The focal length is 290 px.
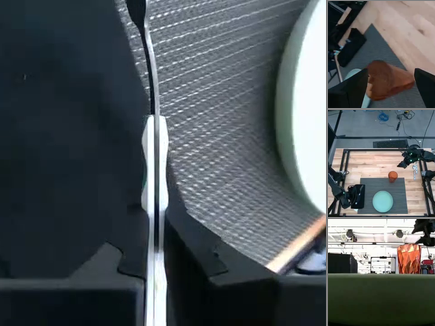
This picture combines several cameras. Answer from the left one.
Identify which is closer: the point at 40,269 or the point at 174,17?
the point at 40,269

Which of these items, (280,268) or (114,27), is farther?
(280,268)

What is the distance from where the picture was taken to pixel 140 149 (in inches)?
6.81

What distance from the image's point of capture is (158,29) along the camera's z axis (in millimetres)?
170

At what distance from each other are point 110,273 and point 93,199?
0.351 feet

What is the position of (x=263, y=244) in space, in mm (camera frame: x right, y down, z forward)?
(87, 72, 268)

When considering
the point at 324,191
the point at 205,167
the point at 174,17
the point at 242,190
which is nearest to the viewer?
the point at 174,17

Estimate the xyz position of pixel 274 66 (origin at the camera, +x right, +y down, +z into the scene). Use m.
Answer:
(0.085, -0.075, 0.238)

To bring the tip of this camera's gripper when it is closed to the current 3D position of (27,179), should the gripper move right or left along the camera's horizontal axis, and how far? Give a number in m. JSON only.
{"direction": "left", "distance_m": 0.063}

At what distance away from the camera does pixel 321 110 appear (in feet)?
0.890

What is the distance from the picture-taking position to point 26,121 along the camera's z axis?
13.2 cm

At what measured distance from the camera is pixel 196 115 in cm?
19.9

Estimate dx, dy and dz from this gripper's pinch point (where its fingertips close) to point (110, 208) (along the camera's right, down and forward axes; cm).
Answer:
(-2.8, 0.6, 5.7)

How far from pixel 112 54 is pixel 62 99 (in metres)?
0.036

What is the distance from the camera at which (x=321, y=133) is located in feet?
0.902

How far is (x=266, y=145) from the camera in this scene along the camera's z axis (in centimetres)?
24.7

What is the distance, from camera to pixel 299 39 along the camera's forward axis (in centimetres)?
20.6

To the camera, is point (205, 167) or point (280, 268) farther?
point (280, 268)

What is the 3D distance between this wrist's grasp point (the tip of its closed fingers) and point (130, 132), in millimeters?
70

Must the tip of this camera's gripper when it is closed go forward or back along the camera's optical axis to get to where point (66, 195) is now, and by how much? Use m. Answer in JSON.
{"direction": "forward", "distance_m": 0.039}

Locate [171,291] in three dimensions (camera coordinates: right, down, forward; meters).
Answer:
(0.002, 0.037, 0.084)

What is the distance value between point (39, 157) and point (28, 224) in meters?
0.033

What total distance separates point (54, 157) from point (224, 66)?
131mm

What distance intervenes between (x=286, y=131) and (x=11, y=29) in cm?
18.6

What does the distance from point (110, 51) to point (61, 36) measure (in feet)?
0.090

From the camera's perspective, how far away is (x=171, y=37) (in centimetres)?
17.7

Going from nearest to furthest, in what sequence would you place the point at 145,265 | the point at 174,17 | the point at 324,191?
the point at 145,265 → the point at 174,17 → the point at 324,191
